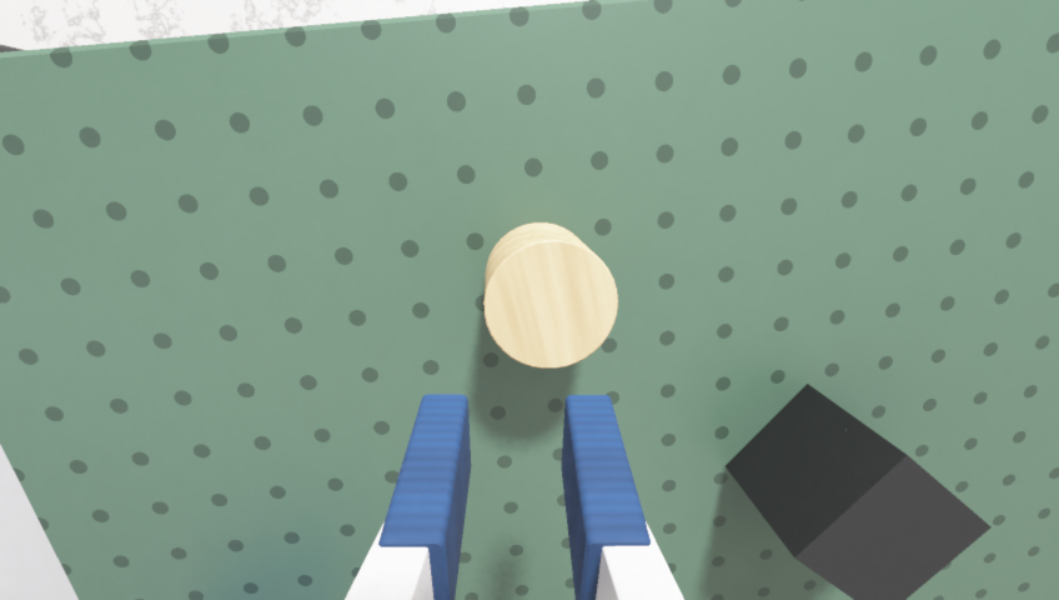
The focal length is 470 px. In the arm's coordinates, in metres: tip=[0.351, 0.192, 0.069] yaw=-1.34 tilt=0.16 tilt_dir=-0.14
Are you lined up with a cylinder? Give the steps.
Cylinder: pixel (547, 296)
Spot straight below the gripper: (505, 317)
Gap right in the image: about 0.012 m
Gap up in the image: about 0.019 m
Image right, in the arm's axes = (cos(yaw), sin(yaw)) = (cos(-1.34), sin(-1.34)) = (0.229, -0.973)
Image up, in the arm's axes = (-sin(yaw), cos(yaw)) = (0.973, 0.229)
Move = gap right * image right + gap up * image up = 0.012 * (0.229, -0.973) + 0.019 * (0.973, 0.229) = (0.021, -0.007) m
Target = tip + move = (0.351, 0.192) + (0.021, -0.007) = (0.372, 0.185) m
Distance to move = sqrt(0.021^2 + (-0.007)^2) = 0.022 m
Lined up (within 0.02 m)? 0.022 >= 0.02, so no
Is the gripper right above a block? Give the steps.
Block: pixel (852, 501)
Spot straight below the gripper: (505, 317)
Gap right in the image: about 0.112 m
Gap up in the image: about -0.048 m
Image right, in the arm's axes = (cos(yaw), sin(yaw)) = (cos(-1.34), sin(-1.34)) = (0.229, -0.973)
Image up, in the arm's axes = (-sin(yaw), cos(yaw)) = (0.973, 0.229)
Move = gap right * image right + gap up * image up = 0.112 * (0.229, -0.973) + (-0.048) * (0.973, 0.229) = (-0.021, -0.120) m
Target = tip + move = (0.351, 0.192) + (-0.021, -0.120) = (0.330, 0.072) m
Distance to move = sqrt((-0.021)^2 + (-0.120)^2) = 0.122 m
Lined up (within 0.02 m)? 0.122 >= 0.02, so no
